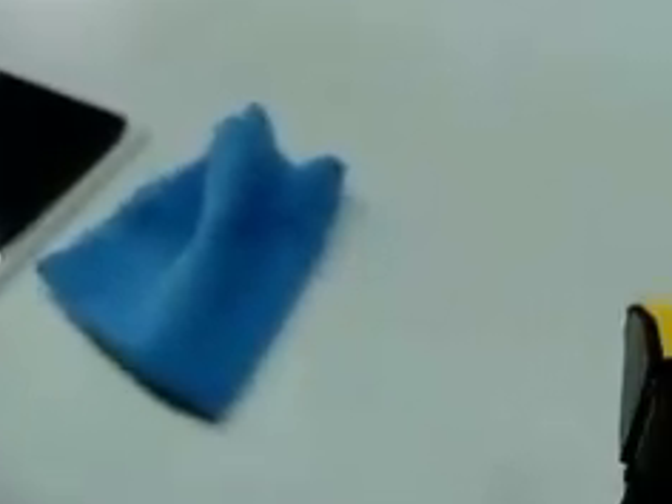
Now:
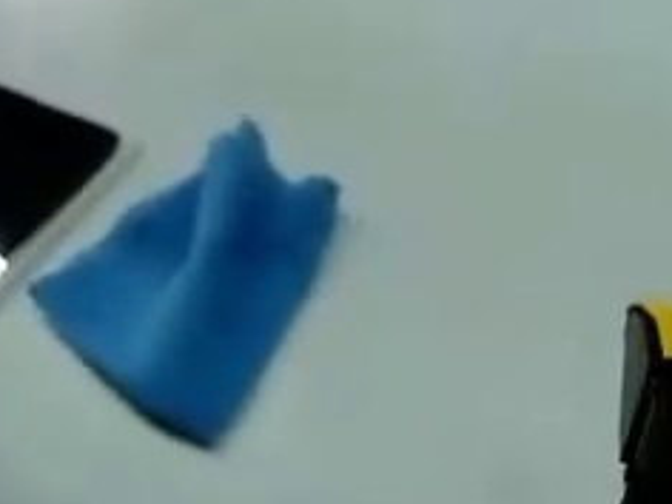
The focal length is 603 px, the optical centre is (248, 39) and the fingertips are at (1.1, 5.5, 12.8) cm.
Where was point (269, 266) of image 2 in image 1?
[275, 242]
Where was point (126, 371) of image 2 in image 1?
[131, 344]
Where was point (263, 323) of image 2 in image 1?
[269, 299]
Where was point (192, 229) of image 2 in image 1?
[199, 208]
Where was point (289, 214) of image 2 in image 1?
[294, 194]
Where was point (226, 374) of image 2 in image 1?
[232, 349]
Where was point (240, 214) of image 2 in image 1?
[246, 196]
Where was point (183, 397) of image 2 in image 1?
[188, 370]
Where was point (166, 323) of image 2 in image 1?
[172, 300]
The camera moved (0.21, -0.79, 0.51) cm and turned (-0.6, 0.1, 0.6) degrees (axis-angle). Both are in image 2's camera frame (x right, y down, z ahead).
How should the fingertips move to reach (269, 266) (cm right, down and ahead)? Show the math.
Match in image 1: (275, 242)
Lens distortion: too large to triangulate
Depth ~ 20.2 cm
Right of the camera ~ 0.7 cm
Down from the camera ~ 8.0 cm
From the fingertips = (right, down, depth) - fingertips = (0.7, 8.0, 20.2) - (1.1, 5.5, 12.8) = (-0.4, 2.5, 7.4) cm
Between the fingers? no
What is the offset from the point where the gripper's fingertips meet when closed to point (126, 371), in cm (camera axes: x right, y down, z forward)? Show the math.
Match in image 1: (131, 344)
Lens distortion: too large to triangulate
Depth ~ 17.1 cm
Right of the camera ~ -4.0 cm
Down from the camera ~ 10.7 cm
From the fingertips = (right, down, depth) - fingertips = (-4.0, 10.7, 17.1) - (1.1, 5.5, 12.8) = (-5.1, 5.2, 4.3) cm
Between the fingers? no
